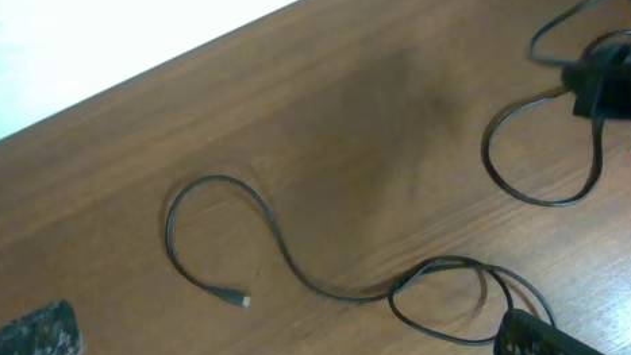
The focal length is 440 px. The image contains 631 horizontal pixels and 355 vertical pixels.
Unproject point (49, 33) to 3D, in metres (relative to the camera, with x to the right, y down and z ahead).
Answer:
(-0.300, -0.163, 0.476)

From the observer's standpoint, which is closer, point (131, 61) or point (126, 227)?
point (126, 227)

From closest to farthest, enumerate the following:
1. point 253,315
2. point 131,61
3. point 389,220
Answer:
1. point 253,315
2. point 389,220
3. point 131,61

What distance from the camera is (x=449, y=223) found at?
54.5cm

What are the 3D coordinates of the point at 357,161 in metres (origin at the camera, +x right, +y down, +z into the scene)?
(0.053, -0.021, 0.570)

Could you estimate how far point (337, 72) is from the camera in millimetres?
613

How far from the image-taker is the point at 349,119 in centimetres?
59.0

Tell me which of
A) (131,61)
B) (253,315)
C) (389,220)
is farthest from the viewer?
(131,61)

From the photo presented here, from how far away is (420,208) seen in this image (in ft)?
1.807

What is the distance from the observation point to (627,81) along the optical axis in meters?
0.381

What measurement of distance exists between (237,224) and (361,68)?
0.904 feet

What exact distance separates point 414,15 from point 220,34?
0.283 metres

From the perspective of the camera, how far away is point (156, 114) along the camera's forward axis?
591mm

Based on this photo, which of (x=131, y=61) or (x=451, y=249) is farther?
(x=131, y=61)

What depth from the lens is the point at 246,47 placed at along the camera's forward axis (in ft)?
2.051

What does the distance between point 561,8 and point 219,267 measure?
1.984 ft

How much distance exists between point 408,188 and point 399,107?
114 millimetres

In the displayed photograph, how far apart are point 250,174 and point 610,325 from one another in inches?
17.86

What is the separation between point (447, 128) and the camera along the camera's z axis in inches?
23.07

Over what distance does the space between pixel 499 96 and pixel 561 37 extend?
13.8 centimetres

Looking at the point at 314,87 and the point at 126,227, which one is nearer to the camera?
the point at 126,227

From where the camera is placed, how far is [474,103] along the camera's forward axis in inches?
23.57

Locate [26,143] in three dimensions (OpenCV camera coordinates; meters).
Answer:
(-0.394, -0.046, 0.575)
